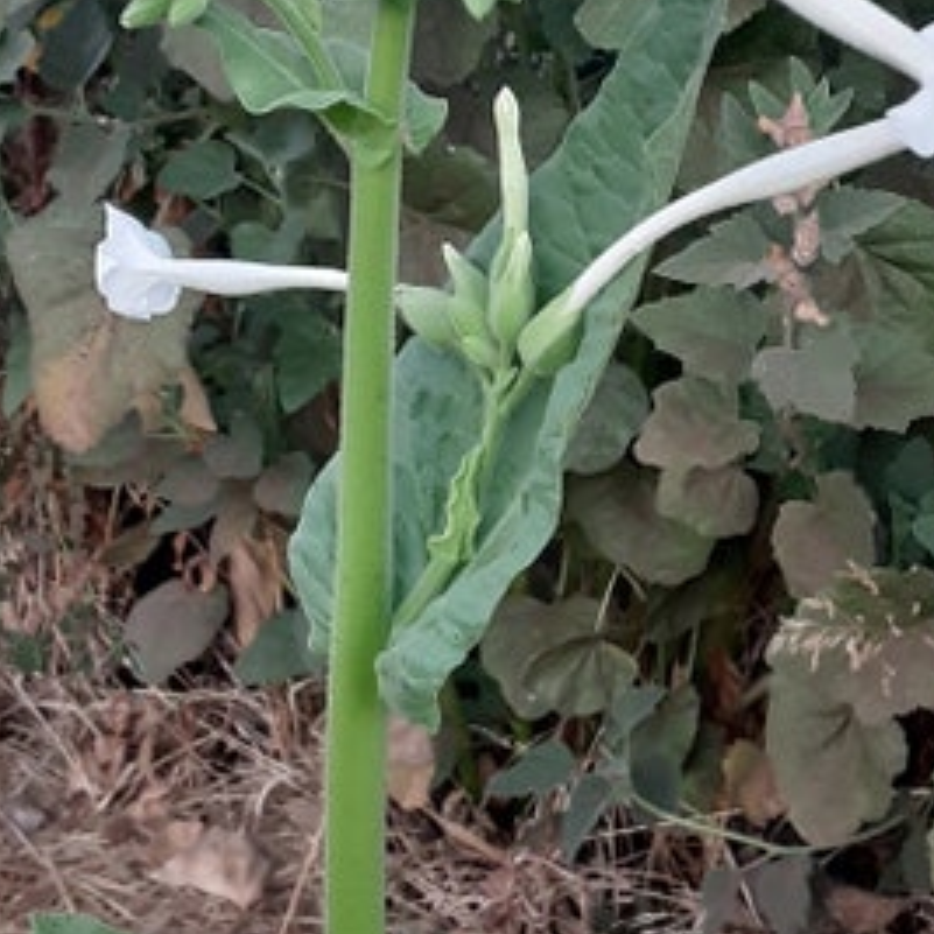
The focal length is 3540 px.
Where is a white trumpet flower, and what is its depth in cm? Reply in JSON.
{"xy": [173, 274], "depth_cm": 61.0}
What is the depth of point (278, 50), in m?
0.57
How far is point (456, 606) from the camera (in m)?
0.56
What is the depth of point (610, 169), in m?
0.61
